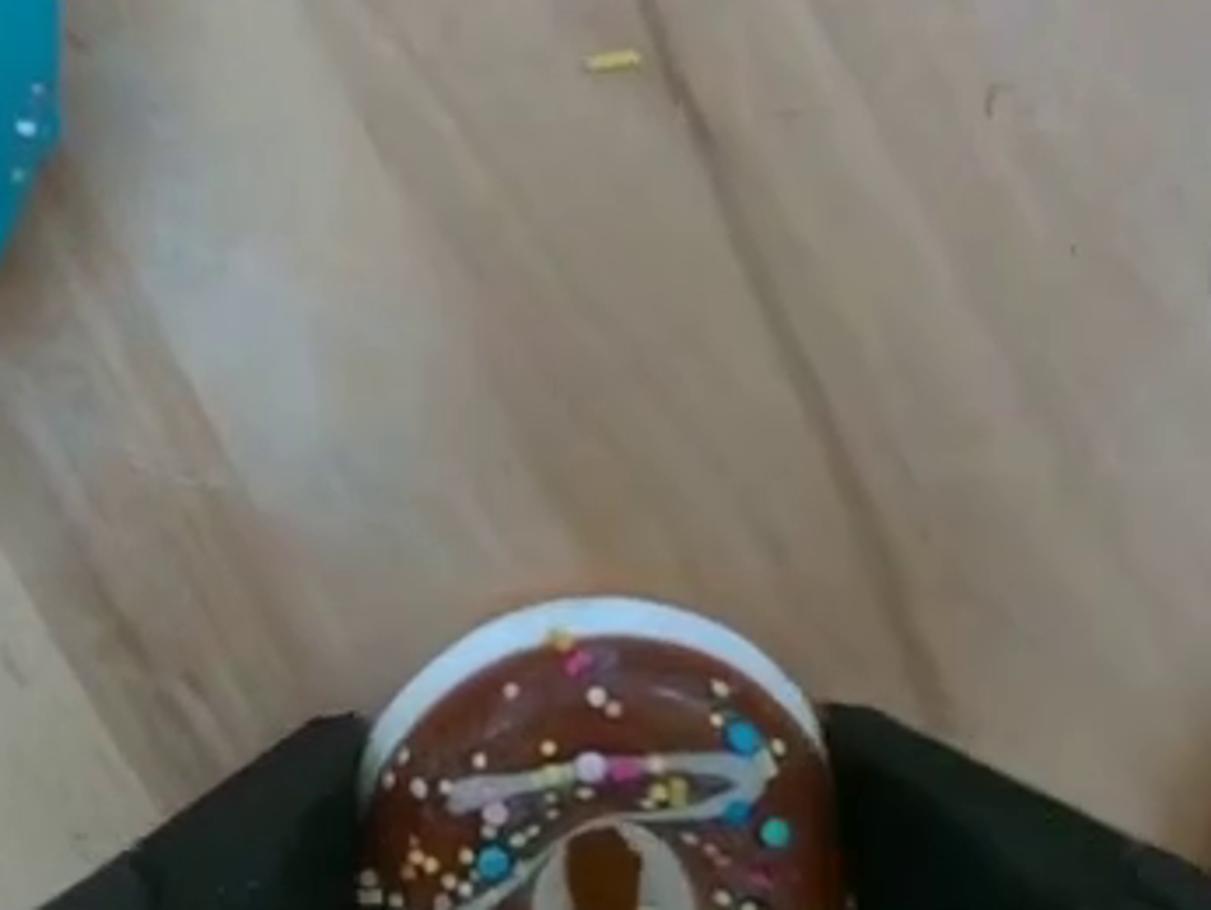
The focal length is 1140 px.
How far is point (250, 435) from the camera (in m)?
0.10
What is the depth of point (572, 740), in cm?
8.3
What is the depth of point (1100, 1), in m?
0.09
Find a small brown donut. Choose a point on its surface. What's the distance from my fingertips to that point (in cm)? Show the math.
Where the fingertips would meet: at (579, 739), depth ≈ 11.0 cm
Small brown donut: at (600, 894), depth ≈ 9.0 cm
Ahead = object depth − fingertip depth = 9.0 − 11.0 = -2.0 cm
Right of the fingertips ≈ 0.0 cm
Down from the fingertips ≈ 0.9 cm
Distance = √(ahead² + right² + down²) = √((-2.0)² + 0.0² + 0.9²) = 2.2 cm
